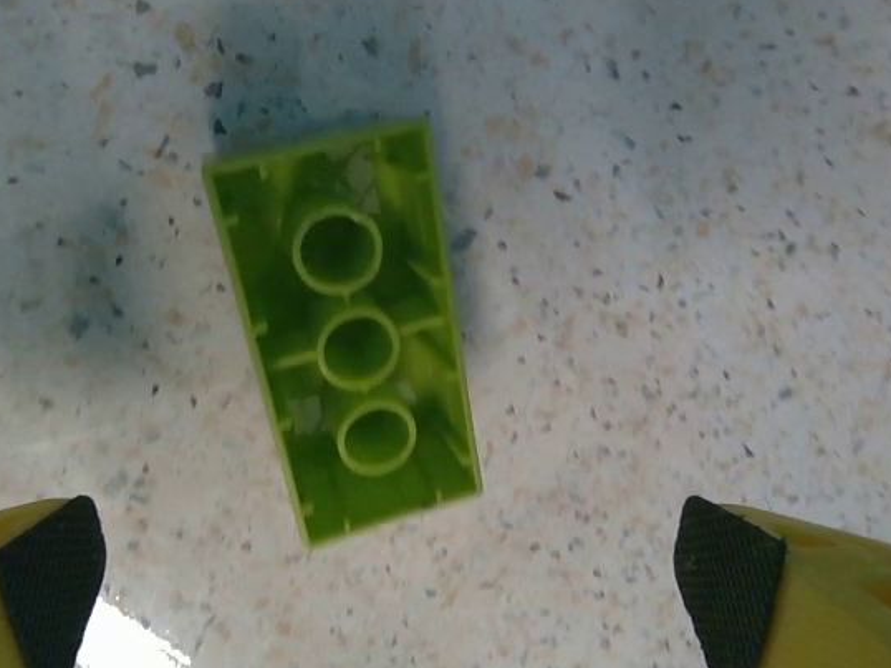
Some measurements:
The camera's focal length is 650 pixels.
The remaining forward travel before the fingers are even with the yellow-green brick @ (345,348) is 2.3 cm.
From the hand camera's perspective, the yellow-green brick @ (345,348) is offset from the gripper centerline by 1.7 cm up.
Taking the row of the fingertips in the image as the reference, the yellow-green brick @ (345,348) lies above it.
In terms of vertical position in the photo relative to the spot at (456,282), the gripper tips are further down.
